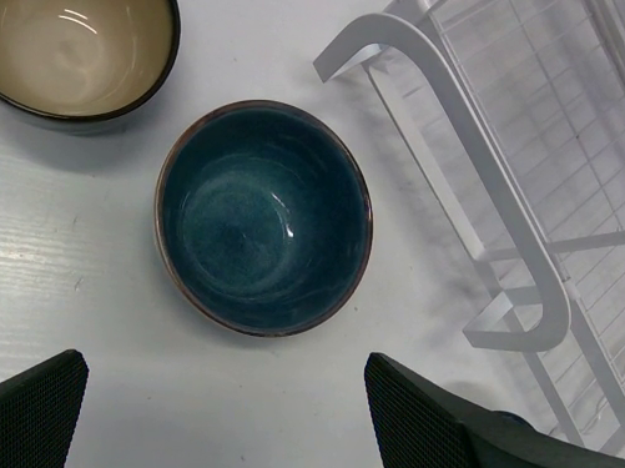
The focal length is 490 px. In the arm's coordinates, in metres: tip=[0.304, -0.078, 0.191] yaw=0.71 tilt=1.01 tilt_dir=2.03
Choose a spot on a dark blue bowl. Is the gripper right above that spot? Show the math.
Dark blue bowl: at (265, 211)
Spot straight below the gripper: (130, 348)
Gap right in the image ≈ 0.090 m
Gap up in the image ≈ 0.098 m
Image right, in the arm's axes = (cos(yaw), sin(yaw)) = (cos(0.71), sin(0.71)) = (0.758, 0.652)
Image up, in the arm's axes = (-sin(yaw), cos(yaw)) = (-0.652, 0.758)
Move = gap right × image right + gap up × image up = 0.090 × (0.758, 0.652) + 0.098 × (-0.652, 0.758) = (0.004, 0.133) m
Goal = tip + move = (0.304, -0.078) + (0.004, 0.133) = (0.308, 0.055) m
Length of the move = √(0.004² + 0.133²) = 0.133 m
Lined up (within 0.02 m)? 0.133 ≥ 0.02, so no
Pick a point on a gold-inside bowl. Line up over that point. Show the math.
Gold-inside bowl: at (62, 59)
Spot straight below the gripper: (130, 348)
Gap right in the image ≈ -0.050 m
Gap up in the image ≈ 0.179 m
Image right, in the arm's axes = (cos(yaw), sin(yaw)) = (cos(0.71), sin(0.71)) = (0.758, 0.652)
Image up, in the arm's axes = (-sin(yaw), cos(yaw)) = (-0.652, 0.758)
Move = gap right × image right + gap up × image up = -0.050 × (0.758, 0.652) + 0.179 × (-0.652, 0.758) = (-0.155, 0.103) m
Goal = tip + move = (0.304, -0.078) + (-0.155, 0.103) = (0.149, 0.025) m
Length of the move = √((-0.155)² + 0.103²) = 0.186 m
Lined up before the move (within 0.02 m)? 0.186 ≥ 0.02, so no
